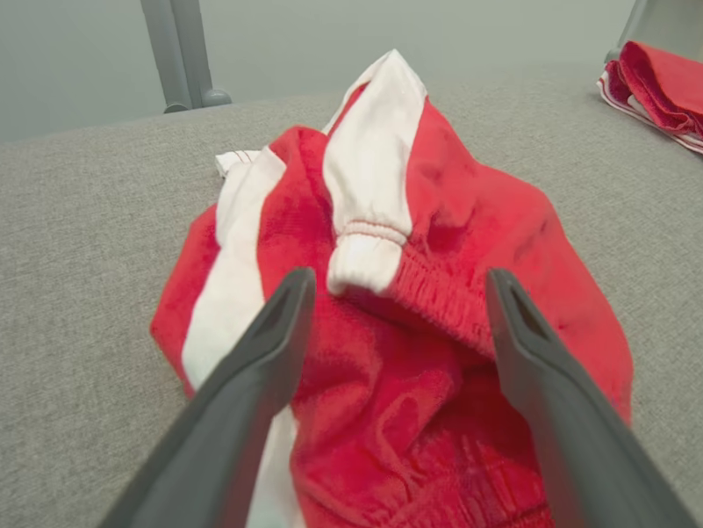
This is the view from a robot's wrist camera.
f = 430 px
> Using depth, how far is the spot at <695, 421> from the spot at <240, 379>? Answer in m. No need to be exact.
The distance from the spot at <695, 421> to the spot at <240, 379> is 0.18 m.
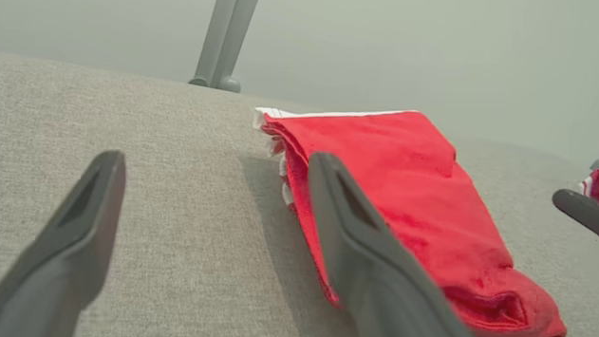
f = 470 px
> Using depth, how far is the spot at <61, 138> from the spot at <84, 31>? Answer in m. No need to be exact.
The distance from the spot at <61, 138> to the spot at <84, 31> is 0.45 m.
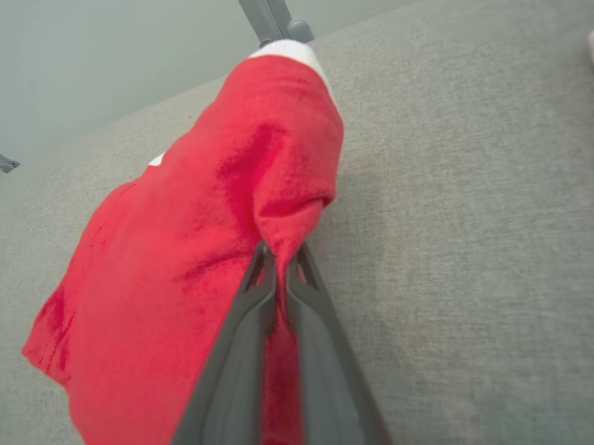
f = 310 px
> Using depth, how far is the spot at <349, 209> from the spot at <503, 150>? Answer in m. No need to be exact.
The distance from the spot at <349, 209> to the spot at <503, 150> is 0.08 m.
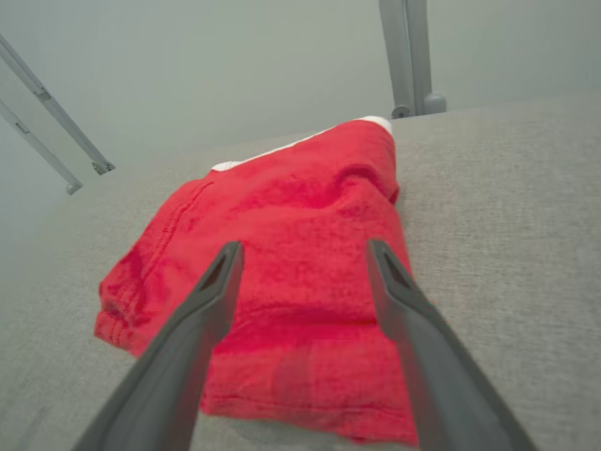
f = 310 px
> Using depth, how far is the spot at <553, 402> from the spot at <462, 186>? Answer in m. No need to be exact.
The distance from the spot at <553, 402> to the spot at <462, 186> is 0.14 m.
